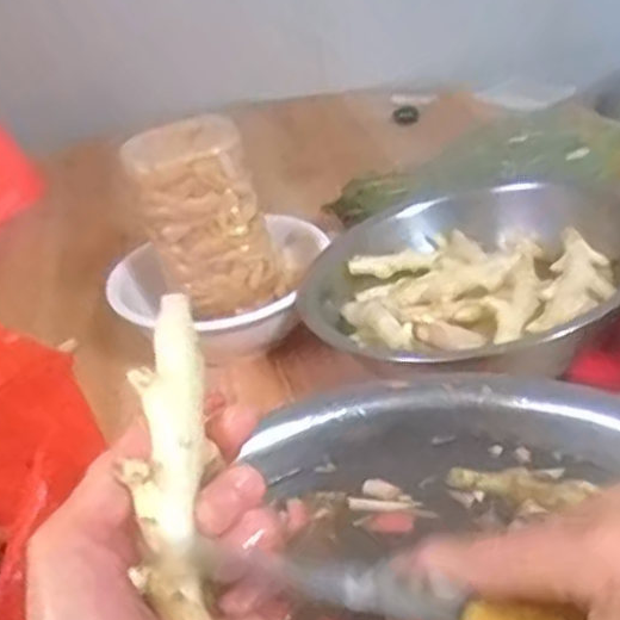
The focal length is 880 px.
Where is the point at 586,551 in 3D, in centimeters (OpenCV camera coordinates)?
(9.2, 8.0, 27.8)

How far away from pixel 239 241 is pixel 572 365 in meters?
0.29

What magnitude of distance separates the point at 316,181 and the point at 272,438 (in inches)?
25.83

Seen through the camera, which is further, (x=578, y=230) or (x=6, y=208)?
(x=6, y=208)

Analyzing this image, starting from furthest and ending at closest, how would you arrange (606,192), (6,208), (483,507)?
1. (6,208)
2. (606,192)
3. (483,507)

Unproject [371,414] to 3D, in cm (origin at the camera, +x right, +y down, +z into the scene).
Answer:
(3.6, 6.1, 50.9)

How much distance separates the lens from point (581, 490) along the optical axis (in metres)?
0.46

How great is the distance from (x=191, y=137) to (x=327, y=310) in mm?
179

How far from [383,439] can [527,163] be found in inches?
14.80

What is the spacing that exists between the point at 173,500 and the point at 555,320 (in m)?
0.42

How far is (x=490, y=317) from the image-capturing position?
68.2cm

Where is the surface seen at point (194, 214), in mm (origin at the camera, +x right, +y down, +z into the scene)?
(-91, -74, 735)

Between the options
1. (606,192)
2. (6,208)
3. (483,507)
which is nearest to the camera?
(483,507)

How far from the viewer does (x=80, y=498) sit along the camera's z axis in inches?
12.19

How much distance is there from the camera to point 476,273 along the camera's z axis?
733mm

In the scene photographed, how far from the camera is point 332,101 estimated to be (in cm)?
125.9

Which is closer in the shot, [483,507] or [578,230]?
[483,507]

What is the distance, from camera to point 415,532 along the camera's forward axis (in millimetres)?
459

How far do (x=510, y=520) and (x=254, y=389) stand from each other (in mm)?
311

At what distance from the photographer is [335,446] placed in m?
0.51

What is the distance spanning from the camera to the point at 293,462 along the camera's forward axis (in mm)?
502

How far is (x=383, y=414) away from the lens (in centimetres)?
50.9
